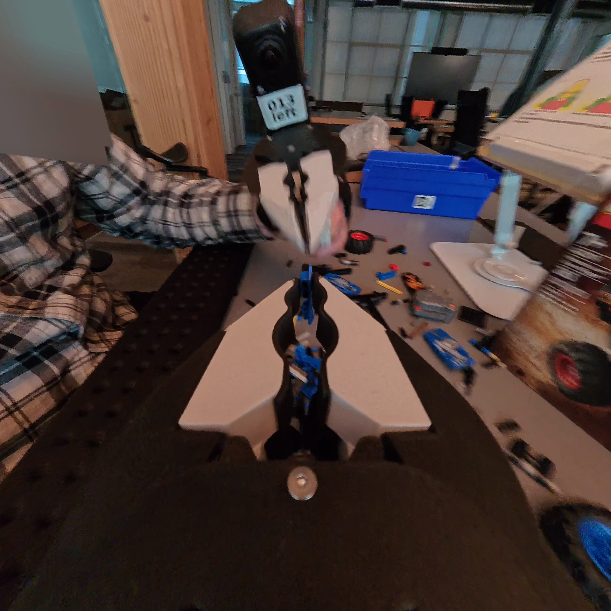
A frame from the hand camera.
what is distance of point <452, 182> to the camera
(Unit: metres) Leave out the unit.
0.570

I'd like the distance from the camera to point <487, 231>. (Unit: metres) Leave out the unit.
0.570

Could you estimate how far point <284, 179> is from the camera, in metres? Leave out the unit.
0.201

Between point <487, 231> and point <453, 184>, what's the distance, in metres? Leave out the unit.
0.130

